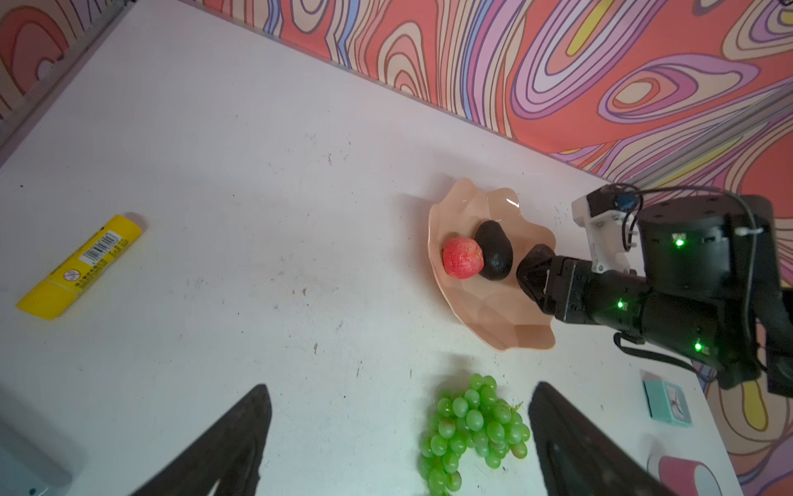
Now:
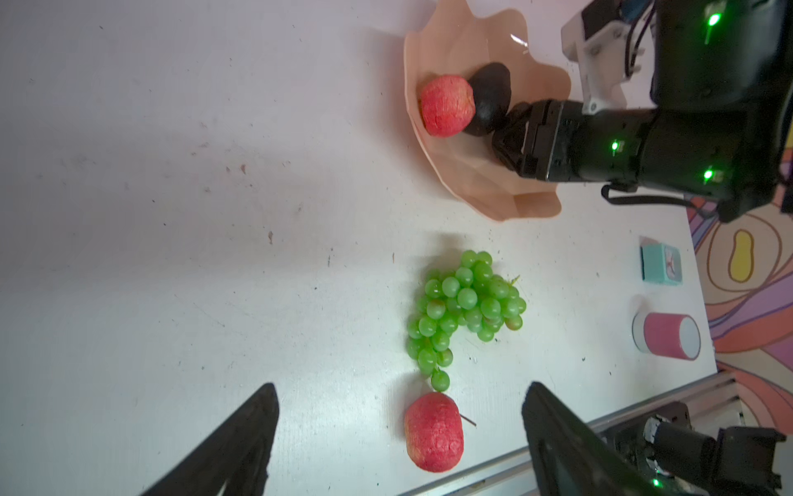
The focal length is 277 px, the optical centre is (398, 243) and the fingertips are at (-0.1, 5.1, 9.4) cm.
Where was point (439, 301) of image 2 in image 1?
[450, 420]
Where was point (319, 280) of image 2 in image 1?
[348, 390]
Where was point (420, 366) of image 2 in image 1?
[430, 488]
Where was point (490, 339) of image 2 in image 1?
[497, 466]
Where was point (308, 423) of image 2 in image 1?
out of view
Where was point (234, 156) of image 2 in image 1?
[299, 282]
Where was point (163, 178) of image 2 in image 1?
[248, 297]
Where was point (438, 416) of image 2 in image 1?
out of view
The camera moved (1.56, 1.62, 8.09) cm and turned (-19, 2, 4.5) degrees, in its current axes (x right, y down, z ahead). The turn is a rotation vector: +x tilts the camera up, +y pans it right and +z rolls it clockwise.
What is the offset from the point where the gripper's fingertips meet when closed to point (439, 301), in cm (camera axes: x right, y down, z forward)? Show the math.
Match in image 1: (450, 420)
Lens distortion: small
Corrected for the turn = (450, 420) rotated by (19, -2, -4.5) degrees = (442, 306)
Parallax in y = 306 - 301 = 5 px, too small to triangulate
Estimated depth: about 27.3 cm
Right of the camera: about 4.0 cm
Down from the camera: about 5.3 cm
Offset = (right, down, depth) - fingertips = (4.0, 5.3, 27.3) - (-0.1, 5.1, 9.4) = (4.1, 0.2, 17.9) cm
Between the fingers? no
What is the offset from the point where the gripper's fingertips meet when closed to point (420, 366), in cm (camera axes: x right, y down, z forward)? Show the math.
Match in image 1: (430, 488)
Lens distortion: small, but non-square pixels can throw off triangulation
Estimated depth: about 26.8 cm
Right of the camera: about 2.1 cm
Down from the camera: about 11.1 cm
Offset = (right, down, depth) - fingertips = (2.1, 11.1, 26.8) - (-0.1, 5.1, 9.4) = (2.2, 6.0, 17.4) cm
Between the fingers? no
